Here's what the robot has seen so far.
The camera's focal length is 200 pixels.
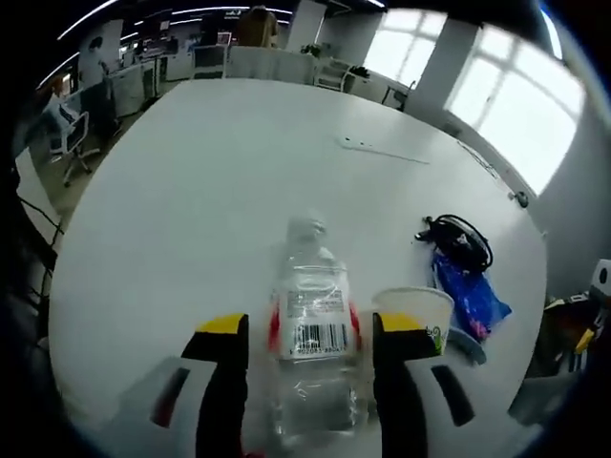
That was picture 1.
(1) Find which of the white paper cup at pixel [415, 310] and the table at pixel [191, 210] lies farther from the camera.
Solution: The table.
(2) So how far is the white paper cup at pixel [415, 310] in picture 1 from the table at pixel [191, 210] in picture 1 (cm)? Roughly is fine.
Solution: Roughly 22 cm.
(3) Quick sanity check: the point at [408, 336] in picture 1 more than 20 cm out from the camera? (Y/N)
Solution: N.
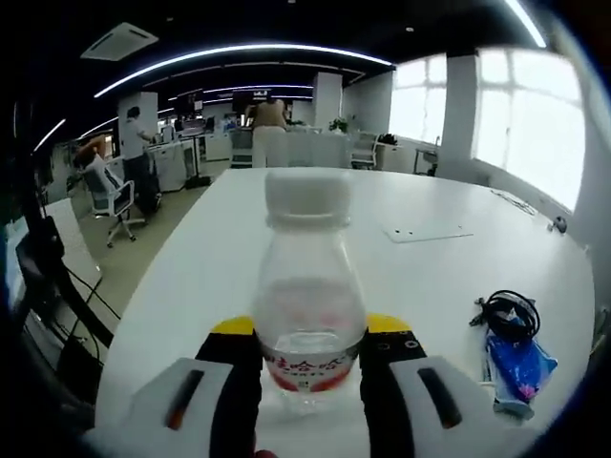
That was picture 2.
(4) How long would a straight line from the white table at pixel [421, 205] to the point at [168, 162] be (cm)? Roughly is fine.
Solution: Roughly 352 cm.
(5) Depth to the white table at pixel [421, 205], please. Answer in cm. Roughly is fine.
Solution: Roughly 56 cm.
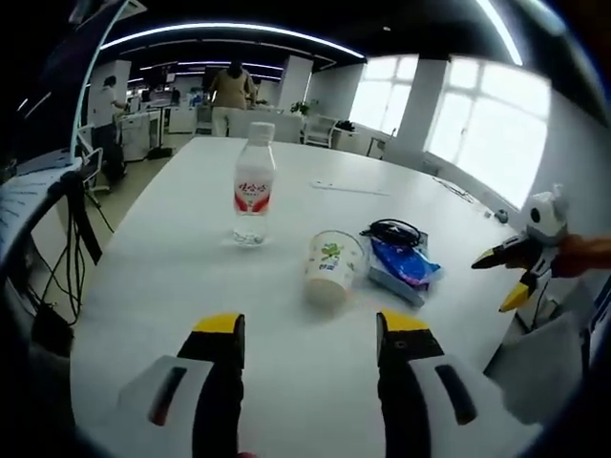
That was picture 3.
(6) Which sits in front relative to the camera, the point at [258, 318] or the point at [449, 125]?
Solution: The point at [258, 318].
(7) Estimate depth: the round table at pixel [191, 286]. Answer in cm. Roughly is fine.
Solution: Roughly 20 cm.
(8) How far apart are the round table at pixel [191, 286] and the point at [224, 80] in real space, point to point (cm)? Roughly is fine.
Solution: Roughly 250 cm.
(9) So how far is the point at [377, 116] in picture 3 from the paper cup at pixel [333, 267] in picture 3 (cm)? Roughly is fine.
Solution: Roughly 416 cm.
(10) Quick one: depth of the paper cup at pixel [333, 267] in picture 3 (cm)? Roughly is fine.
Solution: Roughly 22 cm.
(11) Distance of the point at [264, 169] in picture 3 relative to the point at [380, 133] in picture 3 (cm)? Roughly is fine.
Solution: Roughly 376 cm.
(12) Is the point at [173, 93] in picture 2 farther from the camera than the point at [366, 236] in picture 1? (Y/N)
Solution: Y.
